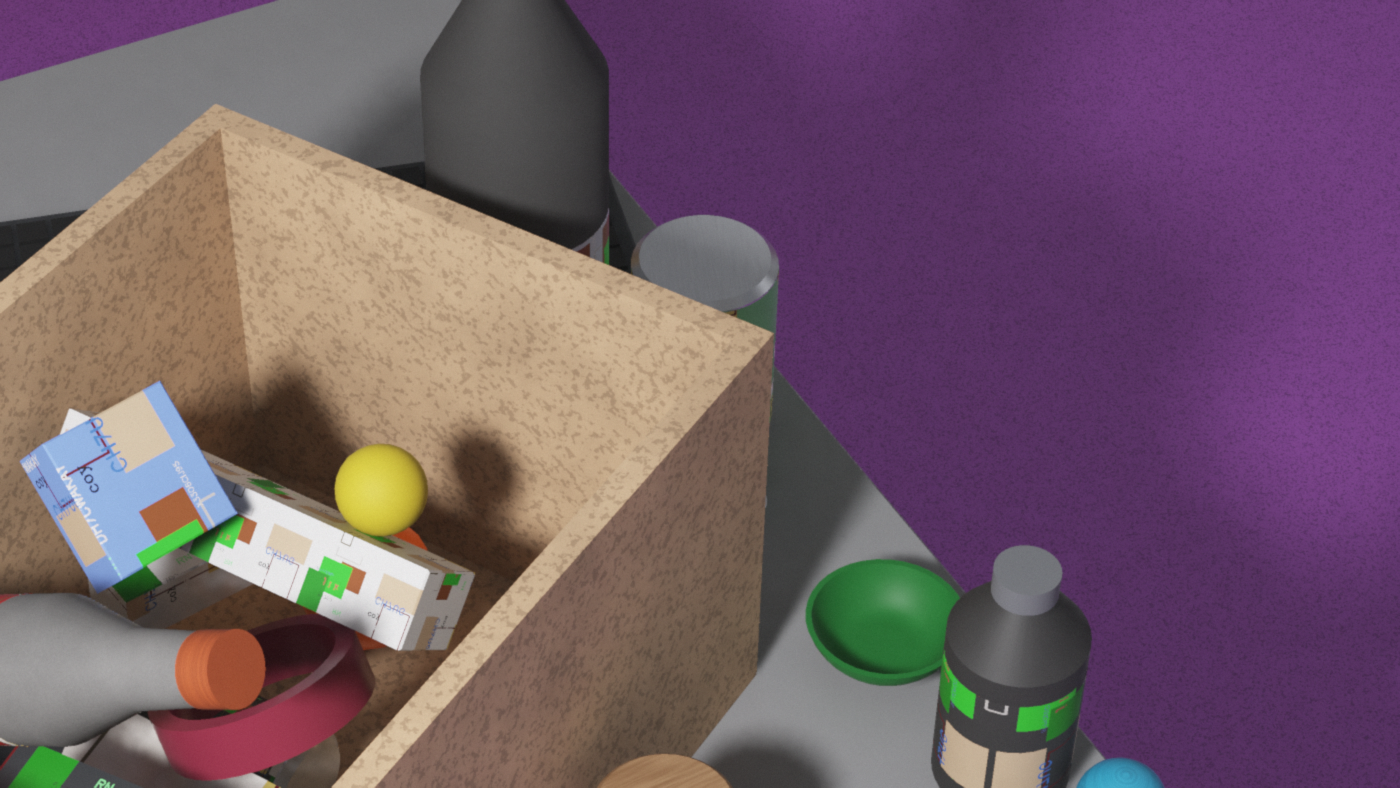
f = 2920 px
distance from the spot at (325, 435) to the box at (128, 486) is roughly 0.25 m
The spot at (861, 185) lies at roughly 2.67 m from the camera.
From where the picture was taken, the box at (128, 486) is about 1.21 m away.
